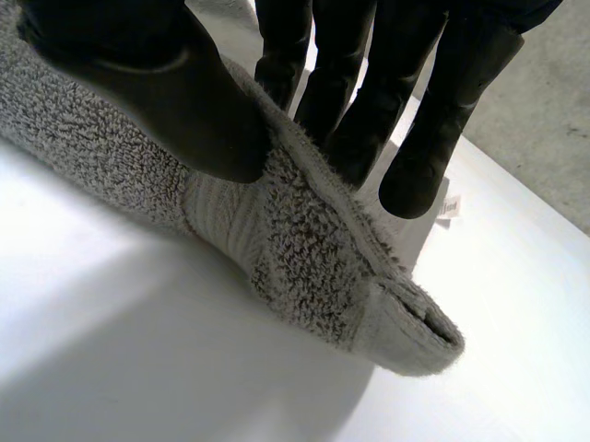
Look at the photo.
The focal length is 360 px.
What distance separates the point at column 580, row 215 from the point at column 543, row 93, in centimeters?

21.2

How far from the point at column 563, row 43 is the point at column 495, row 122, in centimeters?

13.9

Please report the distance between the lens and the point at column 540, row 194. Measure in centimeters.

61.8

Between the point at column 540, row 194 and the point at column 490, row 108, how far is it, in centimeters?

17.2

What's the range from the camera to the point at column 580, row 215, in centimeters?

60.0

